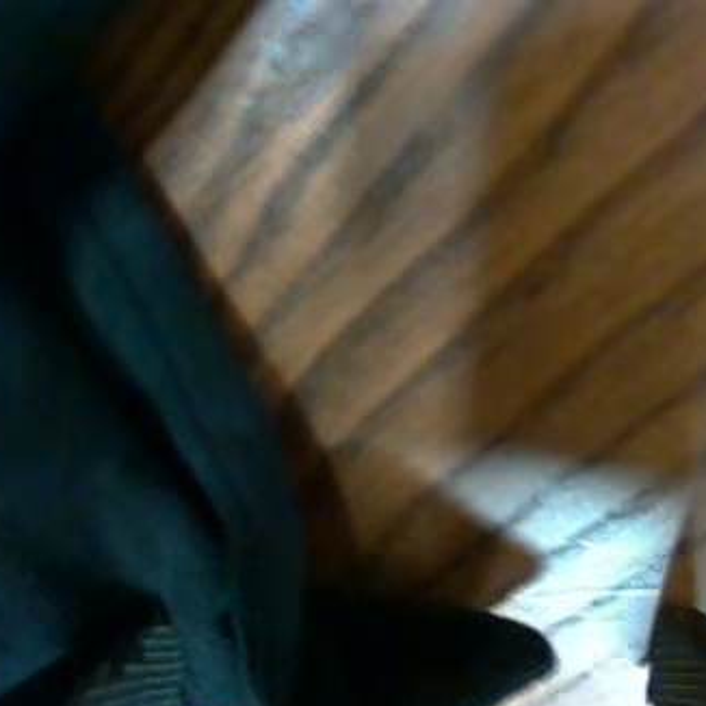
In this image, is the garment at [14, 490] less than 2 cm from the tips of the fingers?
No.
